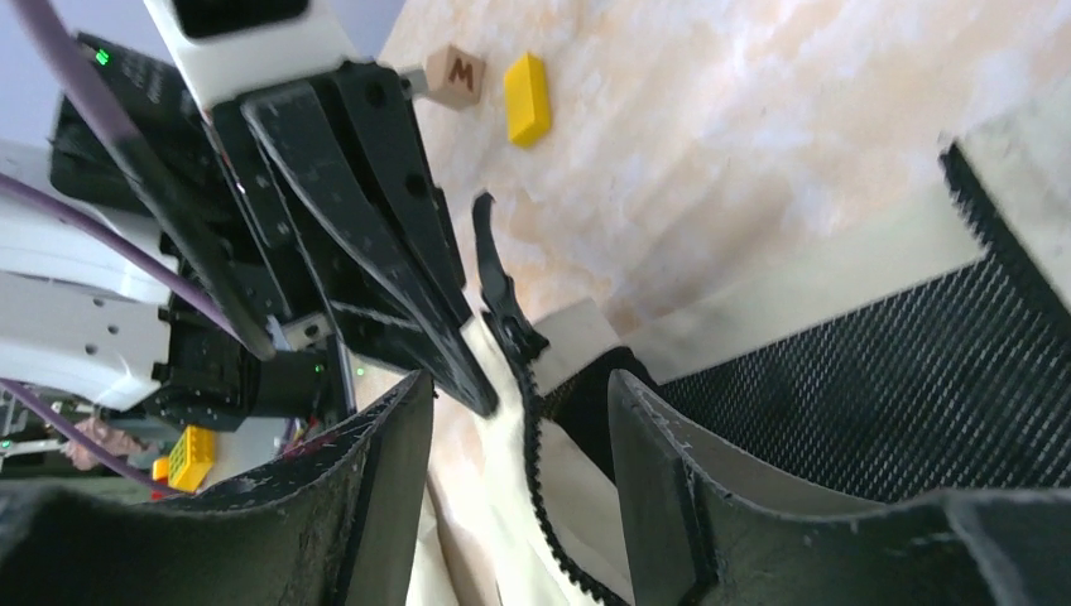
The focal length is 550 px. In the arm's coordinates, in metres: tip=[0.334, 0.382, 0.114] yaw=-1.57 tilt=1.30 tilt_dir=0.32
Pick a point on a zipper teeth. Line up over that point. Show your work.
Zipper teeth: at (979, 213)
Going straight down, the gripper lands at: (708, 407)
Error right in the picture ≈ 0.096 m
Error up in the picture ≈ 0.041 m
Picture right, in the arm's axes = (cos(yaw), sin(yaw)) = (cos(-1.57), sin(-1.57)) = (0.001, -1.000)
Picture up, in the arm's axes = (-sin(yaw), cos(yaw)) = (1.000, 0.001)
Move = error right × picture right + error up × picture up = 0.096 × (0.001, -1.000) + 0.041 × (1.000, 0.001) = (0.041, -0.096) m
Goal = tip + move = (0.334, 0.382) + (0.041, -0.096) = (0.375, 0.286) m
Length of the move = √(0.041² + (-0.096)²) = 0.104 m
Lined up to begin with (within 0.02 m)? 0.104 ≥ 0.02, so no
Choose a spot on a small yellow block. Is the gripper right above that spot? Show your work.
Small yellow block: at (526, 75)
Going straight down, the gripper lands at: (708, 407)
Error right in the picture ≈ -0.089 m
Error up in the picture ≈ 0.199 m
Picture right, in the arm's axes = (cos(yaw), sin(yaw)) = (cos(-1.57), sin(-1.57)) = (0.001, -1.000)
Picture up, in the arm's axes = (-sin(yaw), cos(yaw)) = (1.000, 0.001)
Move = error right × picture right + error up × picture up = -0.089 × (0.001, -1.000) + 0.199 × (1.000, 0.001) = (0.199, 0.089) m
Goal = tip + move = (0.334, 0.382) + (0.199, 0.089) = (0.533, 0.471) m
Length of the move = √(0.199² + 0.089²) = 0.218 m
Lined up (within 0.02 m)? 0.218 ≥ 0.02, so no
